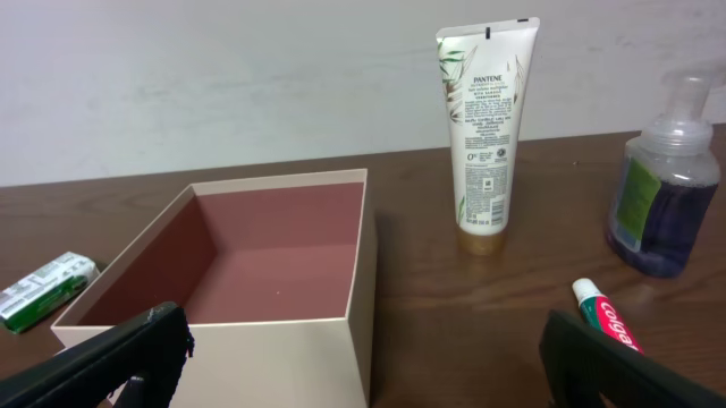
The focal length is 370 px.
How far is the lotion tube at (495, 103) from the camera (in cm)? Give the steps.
Physical size ≈ 17.2 cm
Edges: (486, 23), (508, 216)
Apparent size = √((508 - 486)² + (216 - 23)²) = 194 px
Distance = focal length × physical size / apparent size = 370 × 17.2 / 194 = 32.8 cm
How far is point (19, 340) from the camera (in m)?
0.349
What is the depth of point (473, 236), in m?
0.359
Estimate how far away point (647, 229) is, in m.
0.301
